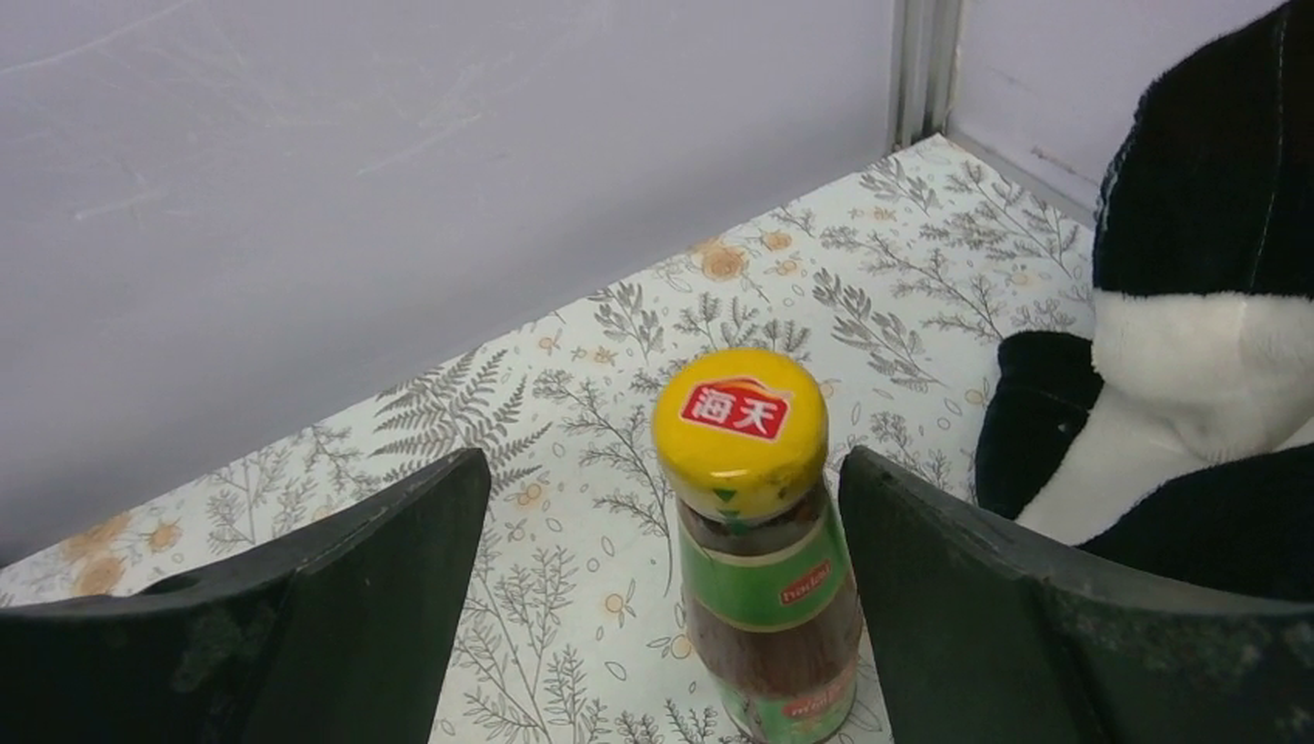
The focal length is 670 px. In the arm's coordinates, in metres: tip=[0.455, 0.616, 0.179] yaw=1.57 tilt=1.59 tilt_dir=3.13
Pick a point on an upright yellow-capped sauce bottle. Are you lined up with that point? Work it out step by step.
Upright yellow-capped sauce bottle: pixel (763, 613)
Going straight down, the gripper lands at: (738, 686)
Error right in the picture ≈ 0.018 m
Error up in the picture ≈ -0.026 m, ignoring height (the point only appears above the landing spot because of the viewpoint)
Picture right, in the arm's axes = (cos(yaw), sin(yaw)) = (cos(1.57), sin(1.57)) = (0.001, 1.000)
Picture up, in the arm's axes = (-sin(yaw), cos(yaw)) = (-1.000, 0.001)
Move = error right × picture right + error up × picture up = 0.018 × (0.001, 1.000) + (-0.026) × (-1.000, 0.001) = (0.026, 0.018) m
New position = tip + move = (0.455, 0.616) + (0.026, 0.018) = (0.481, 0.634) m
Length of the move = √(0.026² + 0.018²) = 0.032 m
Lined up (within 0.02 m)? 0.032 ≥ 0.02, so no
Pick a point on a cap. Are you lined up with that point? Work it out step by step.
Cap: pixel (739, 427)
Going straight down, the gripper lands at: (738, 686)
Error right in the picture ≈ 0.019 m
Error up in the picture ≈ -0.012 m, ignoring height (the point only appears above the landing spot because of the viewpoint)
Picture right, in the arm's axes = (cos(yaw), sin(yaw)) = (cos(1.57), sin(1.57)) = (0.001, 1.000)
Picture up, in the arm's axes = (-sin(yaw), cos(yaw)) = (-1.000, 0.001)
Move = error right × picture right + error up × picture up = 0.019 × (0.001, 1.000) + (-0.012) × (-1.000, 0.001) = (0.012, 0.019) m
New position = tip + move = (0.455, 0.616) + (0.012, 0.019) = (0.467, 0.635) m
Length of the move = √(0.012² + 0.019²) = 0.022 m
Lined up (within 0.02 m)? 0.022 ≥ 0.02, so no
